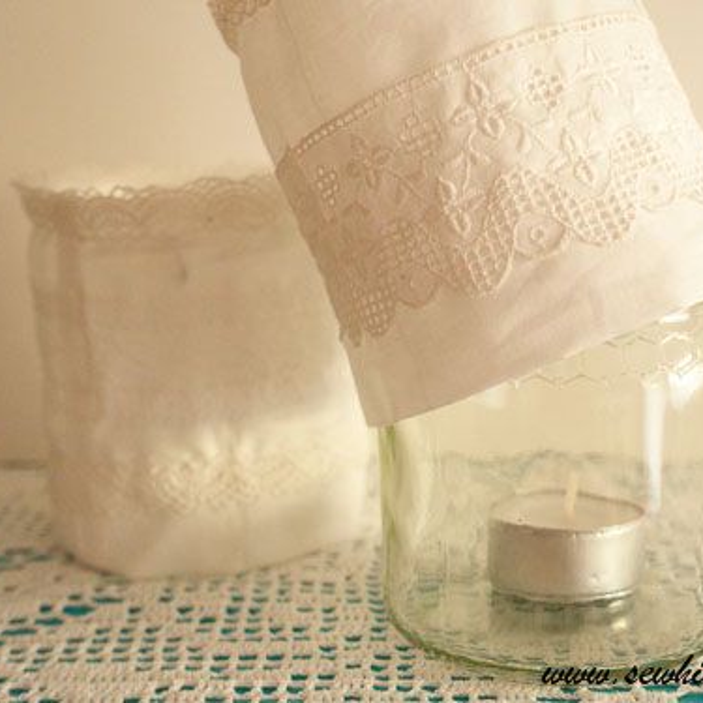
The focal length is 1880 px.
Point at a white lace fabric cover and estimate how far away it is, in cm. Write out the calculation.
Location: (190, 379)
Edge pixels: (130, 188), (250, 567)
Size in pixels = √((250 − 130)² + (567 − 188)²) = 398 px
Physical size ≈ 10.9 cm
Depth = focal length × physical size / size in pixels = 1880 × 10.9 / 398 = 51.5 cm
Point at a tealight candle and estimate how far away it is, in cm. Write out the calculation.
Location: (565, 546)
Edge pixels: (490, 546), (642, 546)
Size in pixels = 642 − 490 = 152 px
Physical size ≈ 3.8 cm
Depth = focal length × physical size / size in pixels = 1880 × 3.8 / 152 = 47.0 cm
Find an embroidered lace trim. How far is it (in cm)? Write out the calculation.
Location: (495, 167)
Edge pixels: (308, 239), (683, 96)
Size in pixels = √((683 − 308)² + (239 − 96)²) = 401 px
Physical size ≈ 9.2 cm
Depth = focal length × physical size / size in pixels = 1880 × 9.2 / 401 = 43.1 cm
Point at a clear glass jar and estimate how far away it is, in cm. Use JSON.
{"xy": [580, 507], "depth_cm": 49.5}
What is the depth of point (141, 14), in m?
0.604
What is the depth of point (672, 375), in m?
0.482
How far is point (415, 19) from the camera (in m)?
0.433
